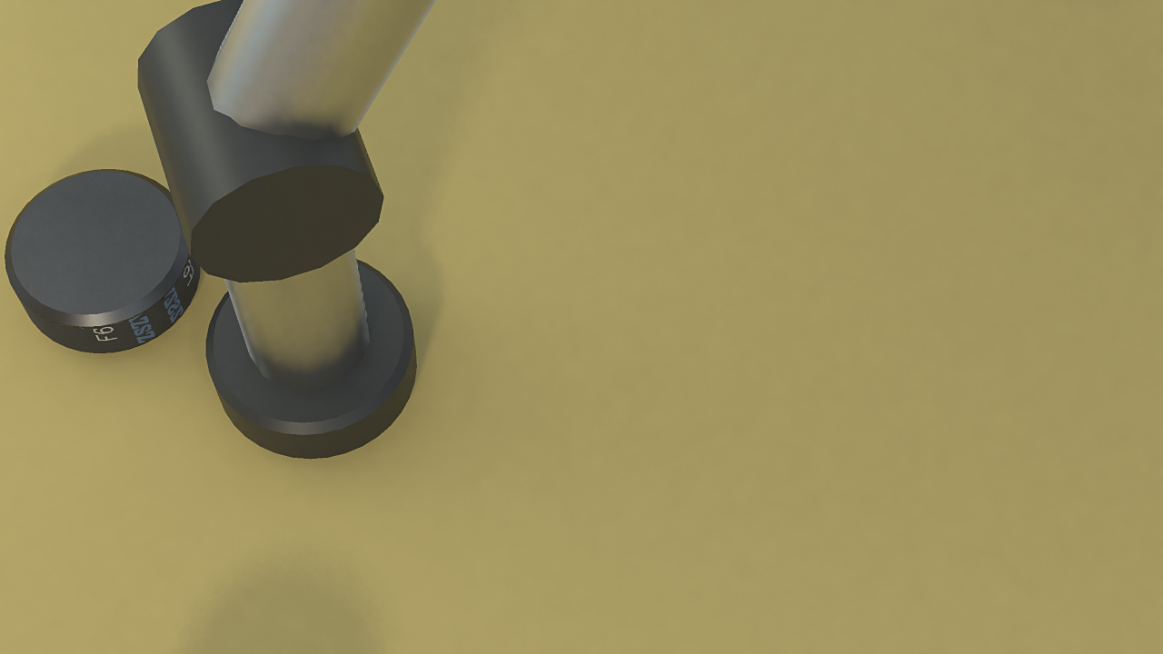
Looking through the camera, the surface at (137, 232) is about 762 millimeters away.
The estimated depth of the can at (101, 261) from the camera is 755 millimeters.
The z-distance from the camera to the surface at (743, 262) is 805 millimeters.
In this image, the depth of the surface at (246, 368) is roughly 732 millimeters.
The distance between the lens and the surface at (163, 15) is 864 millimeters.
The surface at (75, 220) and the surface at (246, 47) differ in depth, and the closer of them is the surface at (246, 47).
